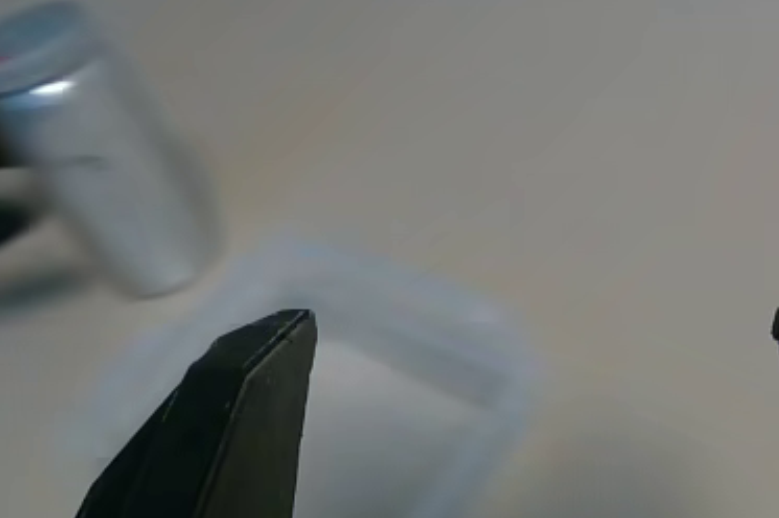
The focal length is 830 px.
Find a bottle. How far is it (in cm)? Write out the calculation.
Position in the image: (72, 113)
Edge pixels: (3, 21), (194, 277)
Size in pixels = √((194 - 3)² + (277 - 21)²) = 319 px
Physical size ≈ 11.6 cm
Distance = focal length × physical size / size in pixels = 830 × 11.6 / 319 = 30.2 cm
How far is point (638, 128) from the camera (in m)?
0.349
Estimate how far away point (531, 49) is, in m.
0.418
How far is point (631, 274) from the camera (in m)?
0.288
